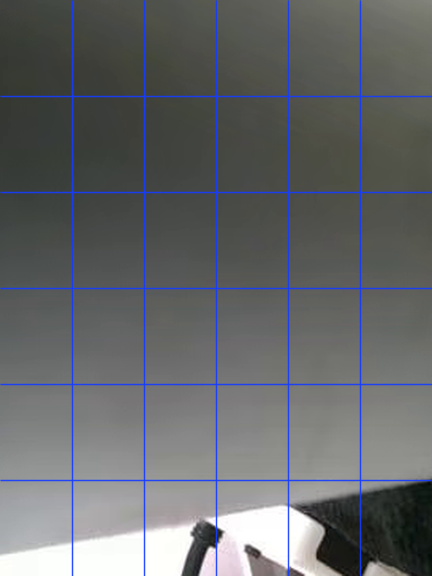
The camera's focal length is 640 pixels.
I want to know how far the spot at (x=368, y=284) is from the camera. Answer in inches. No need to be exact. about 2 inches
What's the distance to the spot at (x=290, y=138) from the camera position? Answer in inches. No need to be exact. about 2 inches
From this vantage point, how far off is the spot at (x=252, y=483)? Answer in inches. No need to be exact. about 2 inches
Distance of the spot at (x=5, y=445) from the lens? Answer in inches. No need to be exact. about 2 inches
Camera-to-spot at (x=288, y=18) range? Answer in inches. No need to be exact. about 2 inches
